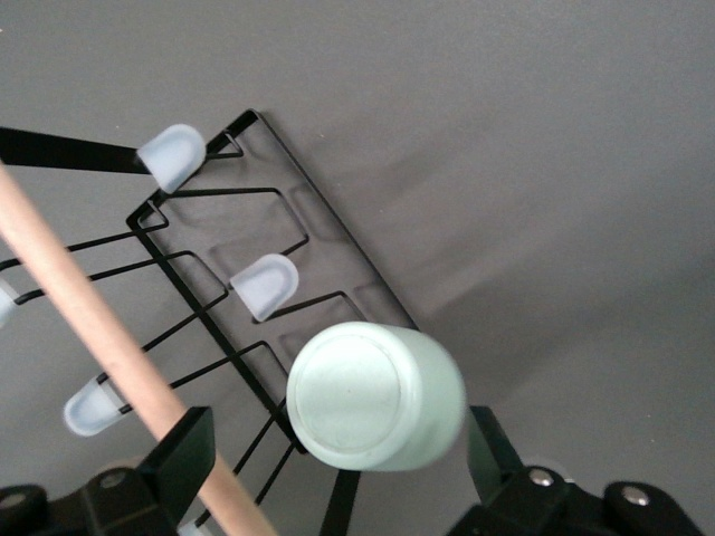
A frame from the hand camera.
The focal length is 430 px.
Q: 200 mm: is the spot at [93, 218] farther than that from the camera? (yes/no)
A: Yes
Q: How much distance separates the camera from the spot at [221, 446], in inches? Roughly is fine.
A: About 14 in
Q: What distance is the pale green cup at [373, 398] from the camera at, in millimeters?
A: About 161 mm
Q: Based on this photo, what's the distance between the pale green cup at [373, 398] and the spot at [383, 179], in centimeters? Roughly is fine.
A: About 19 cm
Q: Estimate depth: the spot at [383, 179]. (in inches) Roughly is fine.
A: About 12 in
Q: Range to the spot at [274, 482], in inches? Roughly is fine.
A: About 14 in
